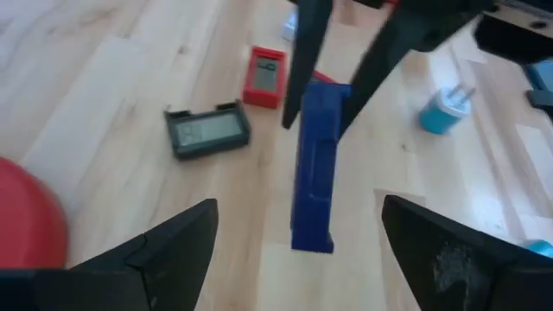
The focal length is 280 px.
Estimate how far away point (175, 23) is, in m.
0.294
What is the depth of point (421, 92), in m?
0.308
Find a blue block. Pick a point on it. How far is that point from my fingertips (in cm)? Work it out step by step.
Where the fingertips would meet: at (304, 207), depth ≈ 11.0 cm
Blue block: at (325, 95), depth ≈ 10.0 cm
Forward = object depth - fingertip depth = 10.0 - 11.0 = -1.0 cm
Right of the fingertips ≈ 0.7 cm
Down from the fingertips ≈ -4.1 cm
Straight-line distance = √(forward² + right² + down²) = √((-1.0)² + 0.7² + (-4.1)²) = 4.3 cm
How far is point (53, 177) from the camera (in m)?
0.190
